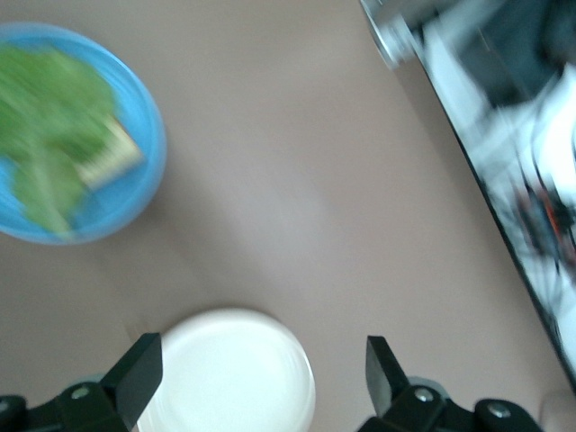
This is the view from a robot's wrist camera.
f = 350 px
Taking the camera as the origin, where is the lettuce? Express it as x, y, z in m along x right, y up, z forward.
(-0.217, 0.107, 0.322)

